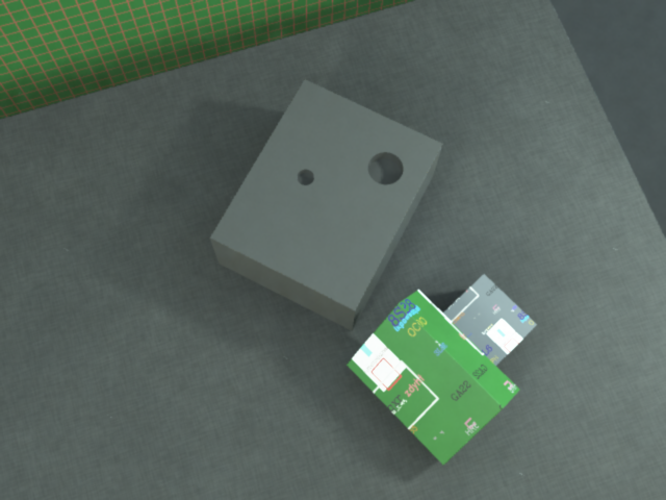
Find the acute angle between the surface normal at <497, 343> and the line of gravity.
0 degrees.

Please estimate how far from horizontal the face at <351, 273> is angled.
0 degrees.

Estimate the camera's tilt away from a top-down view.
19 degrees.

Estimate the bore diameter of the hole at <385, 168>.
3 cm.

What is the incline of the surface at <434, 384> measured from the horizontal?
47 degrees.

